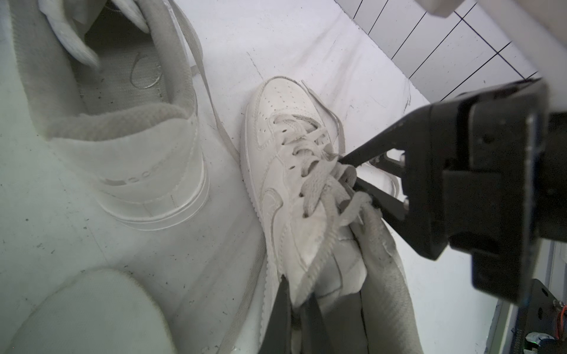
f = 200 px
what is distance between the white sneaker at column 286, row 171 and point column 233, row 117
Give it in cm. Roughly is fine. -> roughly 13 centimetres
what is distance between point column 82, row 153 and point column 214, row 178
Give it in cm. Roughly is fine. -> roughly 11 centimetres
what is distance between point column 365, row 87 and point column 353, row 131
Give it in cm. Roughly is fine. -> roughly 10 centimetres
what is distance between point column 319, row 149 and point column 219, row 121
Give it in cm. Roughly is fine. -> roughly 12 centimetres
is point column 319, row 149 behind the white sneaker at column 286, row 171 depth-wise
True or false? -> True.
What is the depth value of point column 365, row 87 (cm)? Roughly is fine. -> Roughly 32 centimetres.
